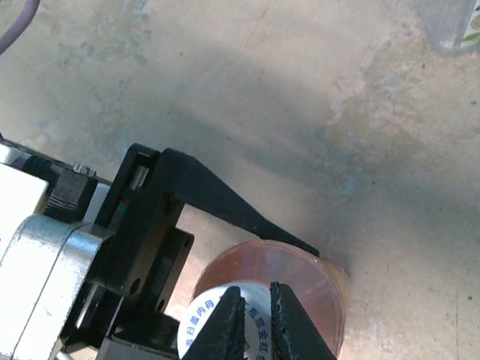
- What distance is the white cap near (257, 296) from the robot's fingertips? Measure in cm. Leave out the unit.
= 0.3
